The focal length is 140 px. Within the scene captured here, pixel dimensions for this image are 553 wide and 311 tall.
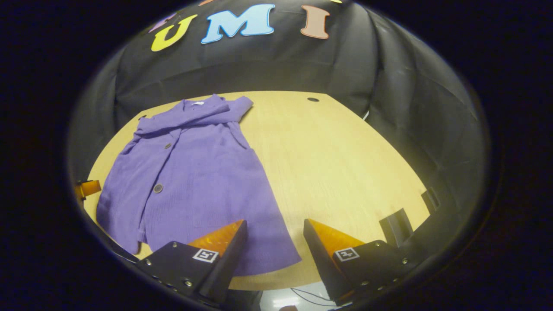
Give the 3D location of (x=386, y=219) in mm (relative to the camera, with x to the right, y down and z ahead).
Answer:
(178, 112, 151)

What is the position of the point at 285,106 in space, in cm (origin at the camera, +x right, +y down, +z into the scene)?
(2.8, -20.5, 45.1)

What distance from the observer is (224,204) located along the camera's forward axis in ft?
0.573

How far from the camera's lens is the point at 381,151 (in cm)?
29.2

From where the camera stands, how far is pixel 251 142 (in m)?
0.290

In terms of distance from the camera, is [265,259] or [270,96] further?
[270,96]

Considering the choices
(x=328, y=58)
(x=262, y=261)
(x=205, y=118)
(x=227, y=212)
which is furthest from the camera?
(x=328, y=58)

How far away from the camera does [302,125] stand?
35.4 centimetres

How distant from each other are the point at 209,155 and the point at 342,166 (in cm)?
25.7

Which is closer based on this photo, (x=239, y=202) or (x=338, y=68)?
(x=239, y=202)

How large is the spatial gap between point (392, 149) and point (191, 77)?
35.33 inches

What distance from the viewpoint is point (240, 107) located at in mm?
361

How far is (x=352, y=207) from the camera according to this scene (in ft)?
0.595

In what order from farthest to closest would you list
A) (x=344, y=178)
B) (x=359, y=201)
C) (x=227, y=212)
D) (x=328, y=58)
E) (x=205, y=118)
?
1. (x=328, y=58)
2. (x=205, y=118)
3. (x=344, y=178)
4. (x=359, y=201)
5. (x=227, y=212)

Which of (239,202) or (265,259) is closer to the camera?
(265,259)

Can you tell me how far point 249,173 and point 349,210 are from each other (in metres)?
0.171

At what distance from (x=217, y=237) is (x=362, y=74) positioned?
853 mm

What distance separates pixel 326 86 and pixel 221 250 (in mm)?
803

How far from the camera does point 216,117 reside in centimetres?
30.9

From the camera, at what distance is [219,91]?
573 millimetres

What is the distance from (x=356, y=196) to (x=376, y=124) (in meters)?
0.611

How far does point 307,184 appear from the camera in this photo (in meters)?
0.215

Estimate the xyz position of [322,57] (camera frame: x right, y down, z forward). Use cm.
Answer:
(22.4, -57.0, 48.0)
